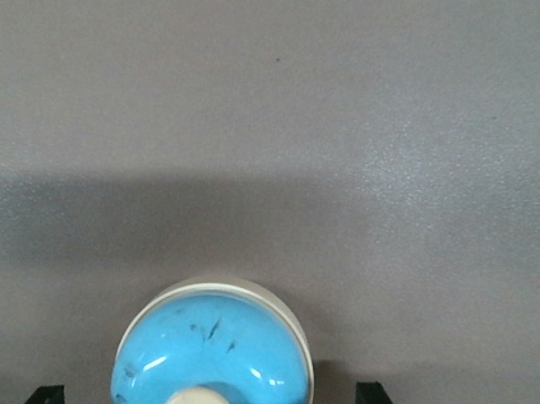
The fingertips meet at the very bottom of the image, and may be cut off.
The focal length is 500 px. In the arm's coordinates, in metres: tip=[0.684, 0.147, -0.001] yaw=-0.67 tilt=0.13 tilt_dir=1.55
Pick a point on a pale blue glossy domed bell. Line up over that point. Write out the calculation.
Pale blue glossy domed bell: pixel (212, 386)
Going straight down, the gripper lands at: (210, 393)
Gap right in the picture: about 0.005 m
Gap up in the picture: about 0.016 m
Picture right, in the arm's axes = (cos(yaw), sin(yaw)) = (cos(-0.67), sin(-0.67)) = (0.784, -0.621)
Picture up, in the arm's axes = (-sin(yaw), cos(yaw)) = (0.621, 0.784)
Move = gap right * picture right + gap up * picture up = 0.005 * (0.784, -0.621) + 0.016 * (0.621, 0.784) = (0.014, 0.009) m
Target = tip + move = (0.684, 0.147) + (0.014, 0.009) = (0.698, 0.156) m
Length of the move = sqrt(0.014^2 + 0.009^2) = 0.017 m
Lined up to begin with (within 0.02 m)? 0.017 < 0.02, so yes
